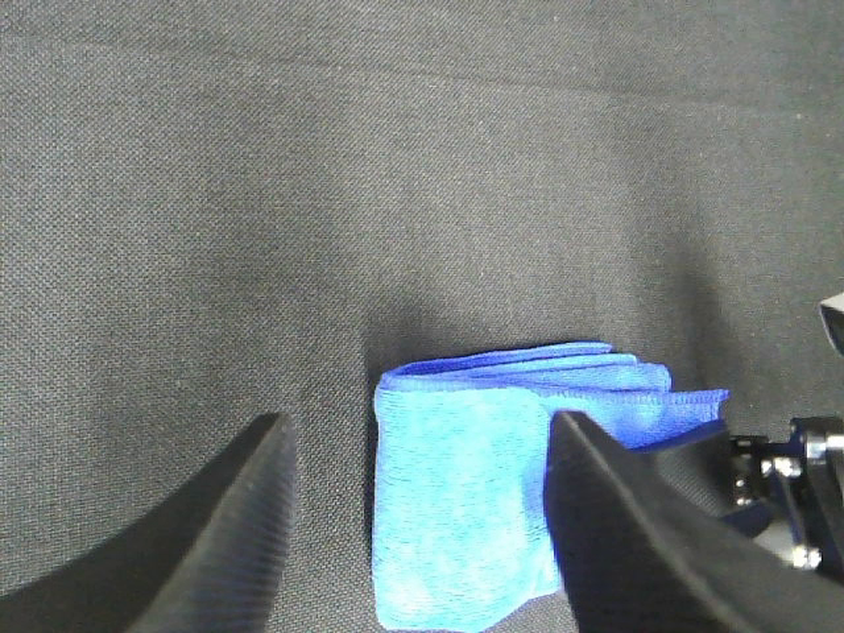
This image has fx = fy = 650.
(1) How much reach is still needed along the approach axis to get level with the towel located at <463, 500>?
[a] 9.5 inches
[b] 5.1 inches
Solution: b
(2) Relative to where the hand is now, is the towel located at <463, 500> left or right?
[a] right
[b] left
Solution: a
